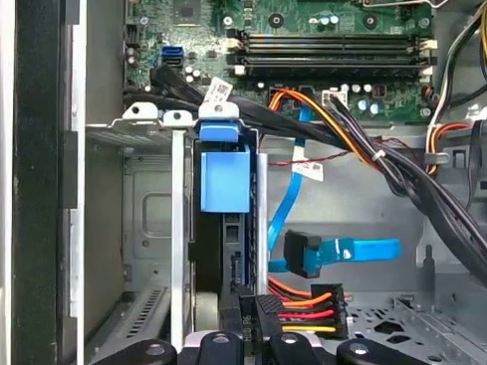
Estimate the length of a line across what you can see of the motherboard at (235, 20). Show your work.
Actual size ≈ 24.4 cm
Opposite edges: (127, 20), (431, 20)
Apparent size = 431 − 127 = 304 px
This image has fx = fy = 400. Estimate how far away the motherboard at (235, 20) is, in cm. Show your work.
Depth = focal length × actual size / apparent size = 400 × 24.4 / 304 = 32.1 cm
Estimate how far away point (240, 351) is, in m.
0.11
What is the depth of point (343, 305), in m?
0.18
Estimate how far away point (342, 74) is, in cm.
30.0
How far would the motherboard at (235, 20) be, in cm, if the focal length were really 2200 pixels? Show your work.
Depth = focal length × actual size / apparent size = 2200 × 24.4 / 304 = 176.6 cm
